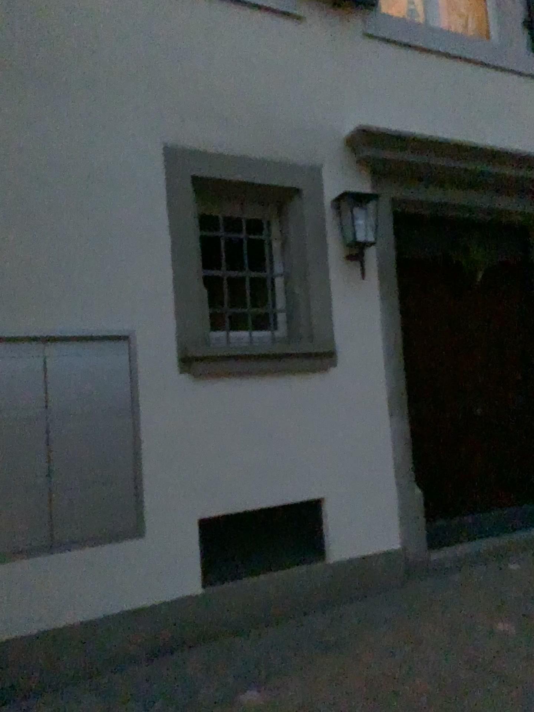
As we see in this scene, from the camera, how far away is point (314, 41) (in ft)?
12.0

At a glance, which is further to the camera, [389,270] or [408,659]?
[389,270]

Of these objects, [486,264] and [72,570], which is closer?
[72,570]

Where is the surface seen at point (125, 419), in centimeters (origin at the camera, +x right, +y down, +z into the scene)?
(-70, 36, 292)

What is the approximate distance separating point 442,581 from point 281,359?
1.66 metres

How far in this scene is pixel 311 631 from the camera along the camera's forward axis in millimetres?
3000

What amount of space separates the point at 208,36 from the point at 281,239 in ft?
3.98

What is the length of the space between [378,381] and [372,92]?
6.18ft

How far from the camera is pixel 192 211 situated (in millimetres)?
3266

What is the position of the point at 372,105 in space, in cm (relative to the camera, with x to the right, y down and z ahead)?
(70, -158, 383)

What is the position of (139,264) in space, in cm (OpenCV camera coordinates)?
(-65, -43, 304)

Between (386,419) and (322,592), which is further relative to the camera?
(386,419)

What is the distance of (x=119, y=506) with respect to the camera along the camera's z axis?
2873 mm

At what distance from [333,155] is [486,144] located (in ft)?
4.25

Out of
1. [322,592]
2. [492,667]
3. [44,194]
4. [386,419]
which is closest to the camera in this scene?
[492,667]

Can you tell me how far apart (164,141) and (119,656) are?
2597mm

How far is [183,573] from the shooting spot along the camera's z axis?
9.78 ft

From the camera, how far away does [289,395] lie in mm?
3367

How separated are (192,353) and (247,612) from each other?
4.56 ft

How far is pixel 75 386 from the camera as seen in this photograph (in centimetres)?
282

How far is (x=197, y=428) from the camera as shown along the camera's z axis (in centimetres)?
310

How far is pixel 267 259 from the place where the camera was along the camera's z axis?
369 centimetres

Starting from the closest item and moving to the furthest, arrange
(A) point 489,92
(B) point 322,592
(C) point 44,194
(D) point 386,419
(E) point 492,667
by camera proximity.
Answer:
(E) point 492,667 < (C) point 44,194 < (B) point 322,592 < (D) point 386,419 < (A) point 489,92
